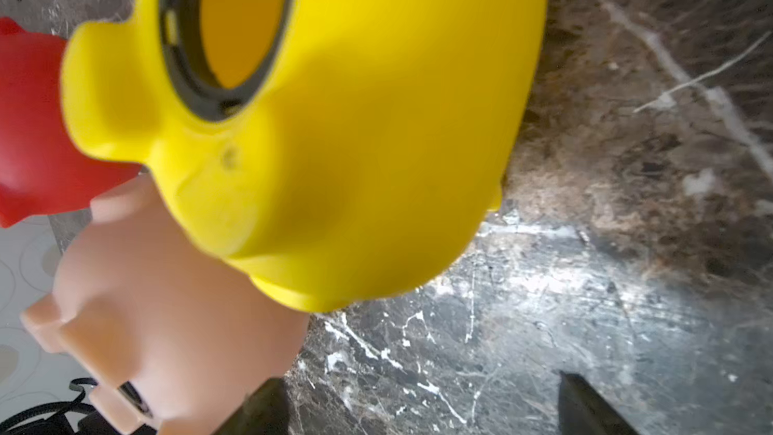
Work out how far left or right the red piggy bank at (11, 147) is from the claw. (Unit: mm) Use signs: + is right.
-244
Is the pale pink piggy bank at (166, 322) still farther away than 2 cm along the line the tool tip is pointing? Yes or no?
yes
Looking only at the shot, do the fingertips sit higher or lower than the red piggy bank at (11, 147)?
lower
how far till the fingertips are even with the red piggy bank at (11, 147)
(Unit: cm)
13.0
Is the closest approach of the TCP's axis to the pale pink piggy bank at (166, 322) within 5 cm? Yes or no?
no
